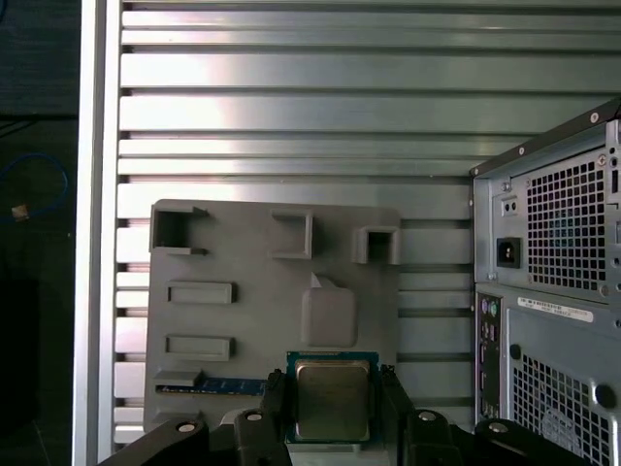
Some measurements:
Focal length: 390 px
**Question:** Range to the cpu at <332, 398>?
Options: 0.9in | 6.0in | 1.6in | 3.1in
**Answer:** 6.0in

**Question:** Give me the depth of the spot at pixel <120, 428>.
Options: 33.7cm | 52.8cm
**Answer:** 33.7cm

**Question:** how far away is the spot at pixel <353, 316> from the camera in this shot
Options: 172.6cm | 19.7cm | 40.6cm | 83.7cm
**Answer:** 19.7cm

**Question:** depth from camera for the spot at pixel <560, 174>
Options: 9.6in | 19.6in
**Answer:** 9.6in

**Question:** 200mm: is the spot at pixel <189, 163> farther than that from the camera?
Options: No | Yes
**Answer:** Yes

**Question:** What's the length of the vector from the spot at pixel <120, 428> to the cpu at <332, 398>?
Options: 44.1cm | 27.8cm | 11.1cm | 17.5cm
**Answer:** 27.8cm

